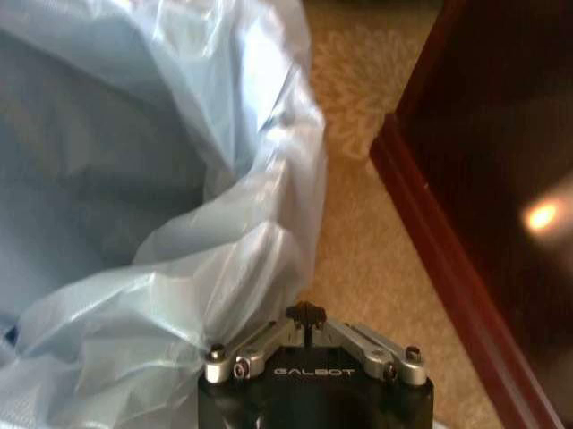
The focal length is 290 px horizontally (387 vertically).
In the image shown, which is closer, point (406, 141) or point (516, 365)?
point (516, 365)

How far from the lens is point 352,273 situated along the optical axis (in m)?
0.428

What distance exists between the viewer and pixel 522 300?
345 millimetres

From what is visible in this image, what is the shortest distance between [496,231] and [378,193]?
0.608 ft

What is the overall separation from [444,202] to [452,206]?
13 millimetres

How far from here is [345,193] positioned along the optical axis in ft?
1.624

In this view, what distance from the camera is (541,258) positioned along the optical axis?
0.326m

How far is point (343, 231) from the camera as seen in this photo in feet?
1.502

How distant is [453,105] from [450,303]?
212 millimetres

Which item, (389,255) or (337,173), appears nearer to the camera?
(389,255)

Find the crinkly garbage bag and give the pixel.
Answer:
(152, 205)

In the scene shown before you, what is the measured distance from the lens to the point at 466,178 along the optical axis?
394 mm

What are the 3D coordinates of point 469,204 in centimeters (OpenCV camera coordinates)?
(24.2, -1.4, 39.3)

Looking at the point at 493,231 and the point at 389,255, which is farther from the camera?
the point at 389,255

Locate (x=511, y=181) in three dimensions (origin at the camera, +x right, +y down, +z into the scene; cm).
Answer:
(26.4, -3.2, 34.6)

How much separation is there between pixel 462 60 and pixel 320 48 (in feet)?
1.188

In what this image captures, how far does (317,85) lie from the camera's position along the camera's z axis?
2.022 ft

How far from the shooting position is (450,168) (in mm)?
415
